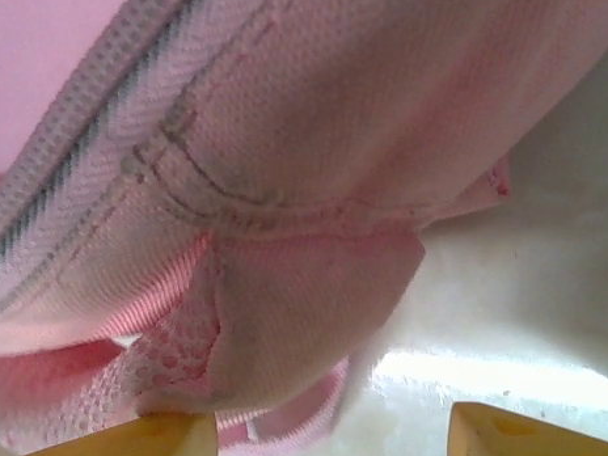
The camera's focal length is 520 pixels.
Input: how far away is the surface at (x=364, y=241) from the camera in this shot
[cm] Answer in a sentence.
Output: The surface at (x=364, y=241) sits 8.5 cm from the camera.
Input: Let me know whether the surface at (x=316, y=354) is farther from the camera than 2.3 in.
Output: yes
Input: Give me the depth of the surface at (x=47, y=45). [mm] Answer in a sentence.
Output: The surface at (x=47, y=45) has a depth from the camera of 177 mm.
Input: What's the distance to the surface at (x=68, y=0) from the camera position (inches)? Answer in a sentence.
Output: The range from the camera to the surface at (x=68, y=0) is 6.5 in.
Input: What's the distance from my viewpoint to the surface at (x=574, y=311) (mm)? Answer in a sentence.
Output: The z-distance from the camera to the surface at (x=574, y=311) is 100 mm.
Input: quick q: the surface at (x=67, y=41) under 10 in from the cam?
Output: yes
